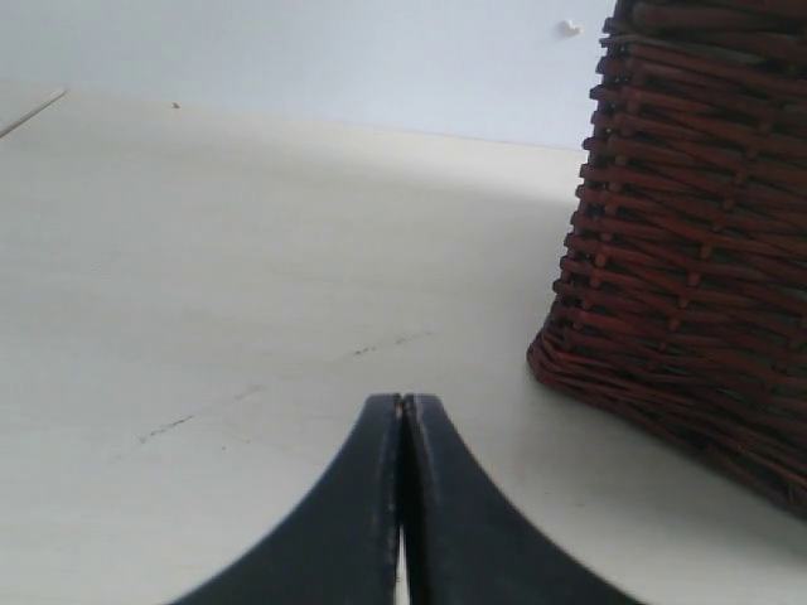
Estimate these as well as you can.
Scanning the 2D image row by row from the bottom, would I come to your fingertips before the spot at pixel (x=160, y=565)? No.
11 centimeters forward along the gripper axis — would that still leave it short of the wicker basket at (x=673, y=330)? yes
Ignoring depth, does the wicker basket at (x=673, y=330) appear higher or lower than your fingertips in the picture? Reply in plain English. The wicker basket at (x=673, y=330) is higher in the picture.
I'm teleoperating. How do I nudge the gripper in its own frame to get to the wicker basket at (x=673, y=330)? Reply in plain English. The hand-frame displacement from the fingertips to the wicker basket at (x=673, y=330) is 119 millimeters to the right, 49 millimeters down and 150 millimeters forward.
